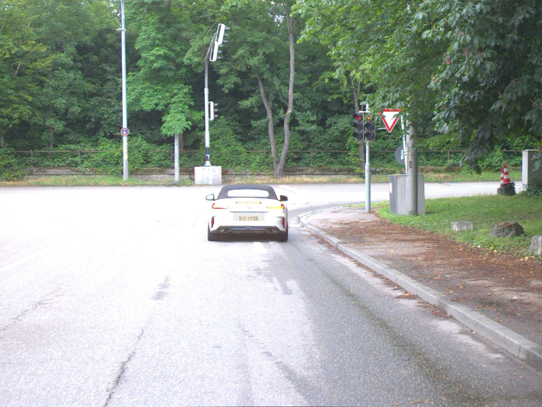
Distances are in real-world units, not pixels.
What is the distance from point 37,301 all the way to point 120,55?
172ft

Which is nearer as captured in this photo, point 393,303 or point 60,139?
point 393,303

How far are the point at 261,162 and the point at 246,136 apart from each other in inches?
81.5

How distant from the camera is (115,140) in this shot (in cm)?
6339

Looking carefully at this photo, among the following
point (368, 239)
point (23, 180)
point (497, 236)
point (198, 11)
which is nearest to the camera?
point (497, 236)

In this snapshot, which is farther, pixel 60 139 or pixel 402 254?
pixel 60 139

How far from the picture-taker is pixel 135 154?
200ft

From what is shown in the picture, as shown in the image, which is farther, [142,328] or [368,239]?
[368,239]

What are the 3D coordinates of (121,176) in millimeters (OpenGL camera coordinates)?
(-7923, 1396, -61471)

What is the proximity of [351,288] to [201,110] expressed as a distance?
46.9 m

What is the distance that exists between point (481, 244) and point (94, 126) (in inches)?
1821

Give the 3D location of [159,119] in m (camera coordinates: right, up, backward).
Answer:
(-6.23, 4.66, -64.85)

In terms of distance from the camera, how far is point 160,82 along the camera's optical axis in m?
62.7

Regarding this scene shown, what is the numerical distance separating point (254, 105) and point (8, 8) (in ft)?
44.5

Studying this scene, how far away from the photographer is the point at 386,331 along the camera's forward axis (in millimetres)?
11788

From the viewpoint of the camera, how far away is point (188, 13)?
207ft

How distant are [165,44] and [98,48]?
27.7 feet

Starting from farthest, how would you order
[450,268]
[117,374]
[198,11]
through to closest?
[198,11]
[450,268]
[117,374]

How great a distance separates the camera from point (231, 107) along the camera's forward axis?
2565 inches

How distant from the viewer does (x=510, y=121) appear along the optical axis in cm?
1903

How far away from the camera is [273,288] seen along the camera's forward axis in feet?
53.2

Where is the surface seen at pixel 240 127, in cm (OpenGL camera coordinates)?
(-167, 415, -6414)

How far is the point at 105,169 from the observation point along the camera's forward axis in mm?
62134
